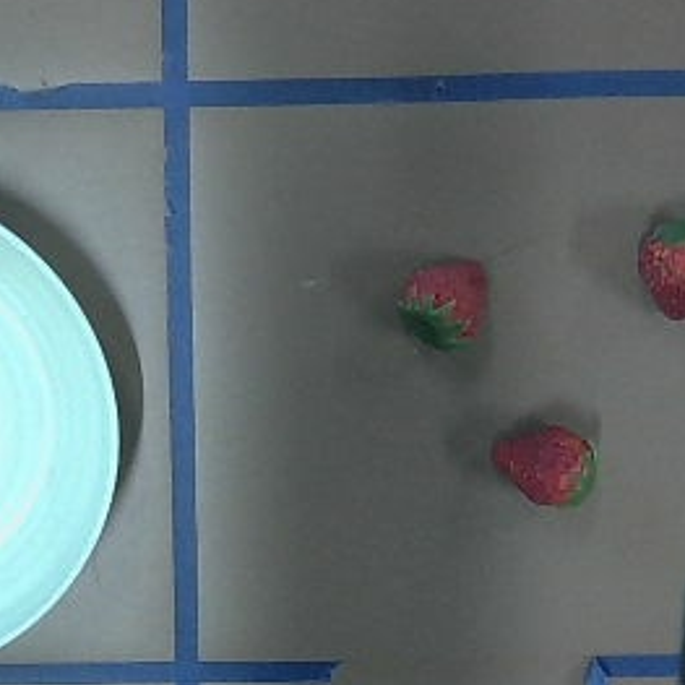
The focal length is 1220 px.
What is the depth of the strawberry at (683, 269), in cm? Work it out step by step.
Real size ≈ 3.7 cm
Opposite edges: (683, 220), (683, 319)
Size in pixels = 319 - 220 = 99 px
Depth = focal length · real size / size in pixels = 1220 · 3.7 / 99 = 45.6 cm
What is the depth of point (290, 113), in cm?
45.9
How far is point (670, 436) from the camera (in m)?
0.483
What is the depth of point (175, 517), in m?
0.492
